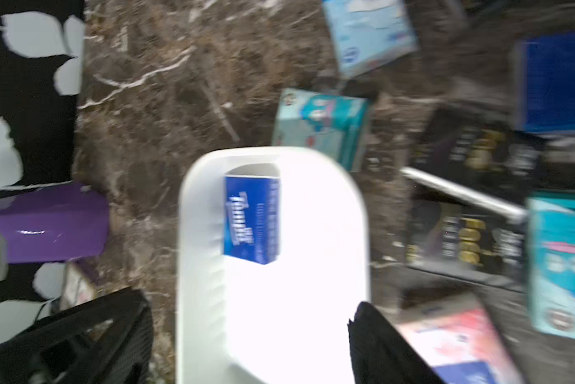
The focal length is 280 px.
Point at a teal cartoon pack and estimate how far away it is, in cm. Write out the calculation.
Pixel: (321, 122)
Edge pixels: (275, 122), (362, 135)
Size in the image = sqrt((362 - 275)^2 + (135 - 122)^2) = 88 px
True size ≈ 7.3 cm
Depth = focal length * true size / size in the image = 280 * 7.3 / 88 = 23.2 cm
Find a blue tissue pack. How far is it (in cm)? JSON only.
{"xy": [364, 7], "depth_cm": 21.5}
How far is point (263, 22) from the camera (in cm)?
29.8
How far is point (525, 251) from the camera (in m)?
0.166
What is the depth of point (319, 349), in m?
0.245
